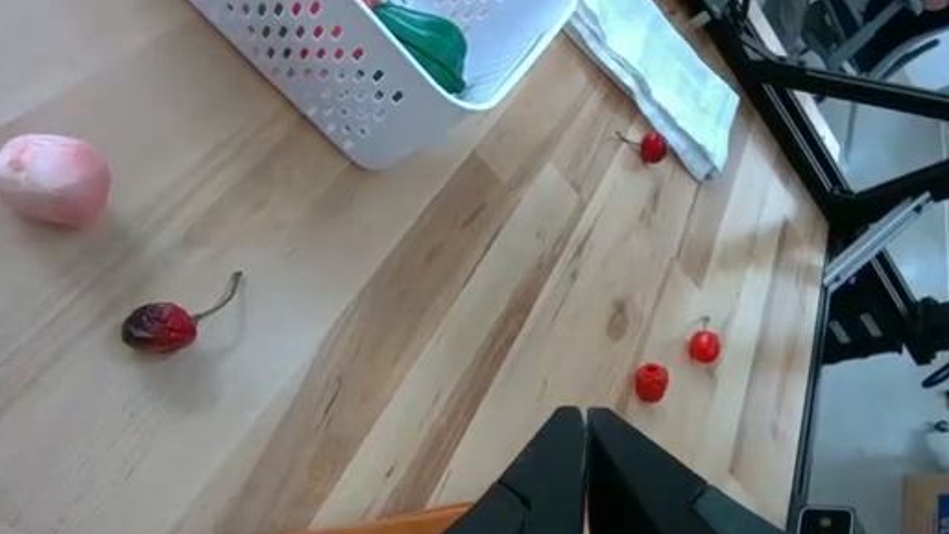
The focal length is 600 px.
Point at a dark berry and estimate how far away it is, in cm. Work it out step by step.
Pixel: (163, 327)
Edge pixels: (158, 302), (158, 351)
Apparent size = 351 - 302 = 49 px
Actual size ~ 1.8 cm
Depth = focal length * actual size / apparent size = 600 * 1.8 / 49 = 22.0 cm
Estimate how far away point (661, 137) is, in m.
0.49
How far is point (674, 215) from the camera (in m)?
0.50
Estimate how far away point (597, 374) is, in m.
0.39
